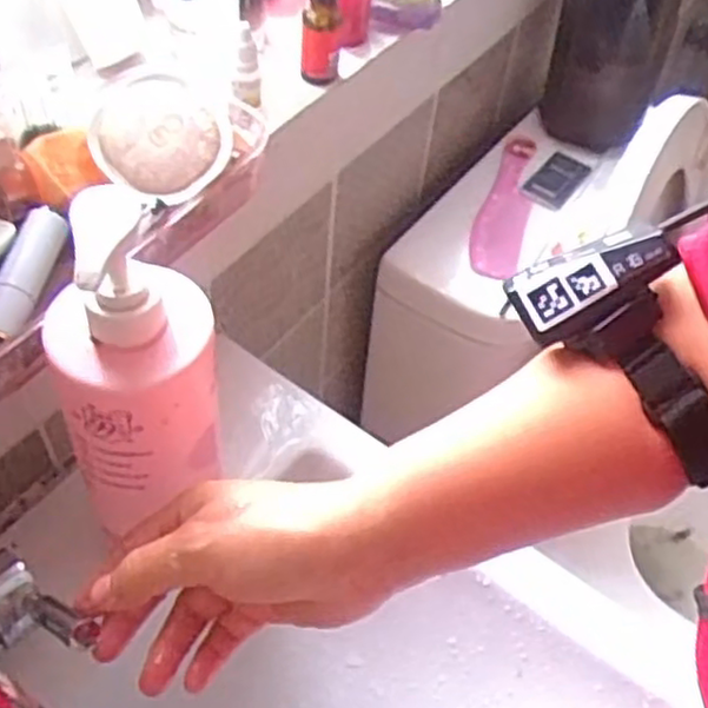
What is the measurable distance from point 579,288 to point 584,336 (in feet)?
0.07

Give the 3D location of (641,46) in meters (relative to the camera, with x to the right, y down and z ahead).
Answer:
(0.270, -0.289, 0.784)

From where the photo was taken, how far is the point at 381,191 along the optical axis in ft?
2.50

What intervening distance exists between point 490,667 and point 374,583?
0.23 metres

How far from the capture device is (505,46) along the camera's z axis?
0.82 metres

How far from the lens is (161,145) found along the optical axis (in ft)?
1.59

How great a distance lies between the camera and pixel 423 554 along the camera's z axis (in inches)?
13.97

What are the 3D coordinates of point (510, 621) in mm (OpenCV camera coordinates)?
(100, 171, 539)

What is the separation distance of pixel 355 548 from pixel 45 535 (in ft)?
0.97

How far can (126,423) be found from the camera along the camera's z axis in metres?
0.40

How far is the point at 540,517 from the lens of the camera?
364 mm

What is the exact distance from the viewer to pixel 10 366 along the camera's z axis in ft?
1.40

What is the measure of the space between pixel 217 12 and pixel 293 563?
389 mm

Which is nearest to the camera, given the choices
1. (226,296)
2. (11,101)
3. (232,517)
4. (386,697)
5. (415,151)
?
(232,517)

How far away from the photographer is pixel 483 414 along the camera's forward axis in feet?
1.22

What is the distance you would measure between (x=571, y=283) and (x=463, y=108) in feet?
1.70

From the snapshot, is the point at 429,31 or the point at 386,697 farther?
the point at 429,31

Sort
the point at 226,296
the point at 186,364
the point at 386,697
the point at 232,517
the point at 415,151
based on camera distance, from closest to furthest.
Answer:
1. the point at 232,517
2. the point at 186,364
3. the point at 386,697
4. the point at 226,296
5. the point at 415,151

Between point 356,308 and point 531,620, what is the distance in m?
0.42

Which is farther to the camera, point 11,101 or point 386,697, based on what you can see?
point 386,697

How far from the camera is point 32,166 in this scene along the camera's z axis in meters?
0.48

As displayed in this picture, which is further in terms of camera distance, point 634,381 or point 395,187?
point 395,187

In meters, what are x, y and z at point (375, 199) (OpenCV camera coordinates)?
(0.019, -0.141, 0.763)
